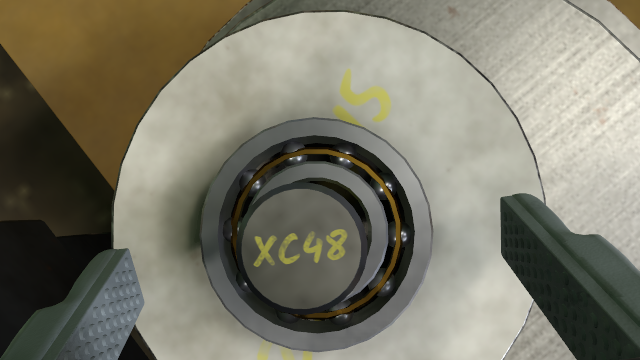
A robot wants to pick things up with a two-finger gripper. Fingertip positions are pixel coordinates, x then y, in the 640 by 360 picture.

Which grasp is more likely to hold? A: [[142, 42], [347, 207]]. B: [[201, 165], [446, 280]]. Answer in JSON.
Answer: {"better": "B", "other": "finger_hits_object"}

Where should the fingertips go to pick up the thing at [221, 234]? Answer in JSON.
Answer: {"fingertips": [[217, 141], [419, 322]]}

